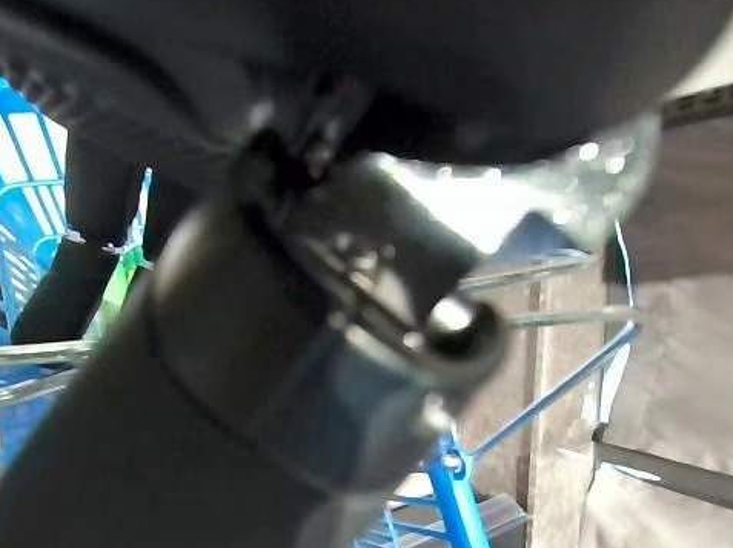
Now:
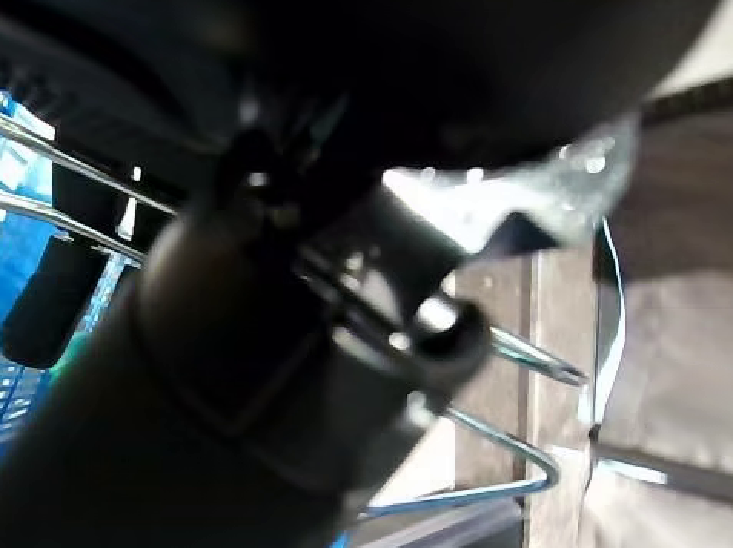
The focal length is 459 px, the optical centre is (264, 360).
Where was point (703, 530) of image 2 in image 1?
[705, 532]
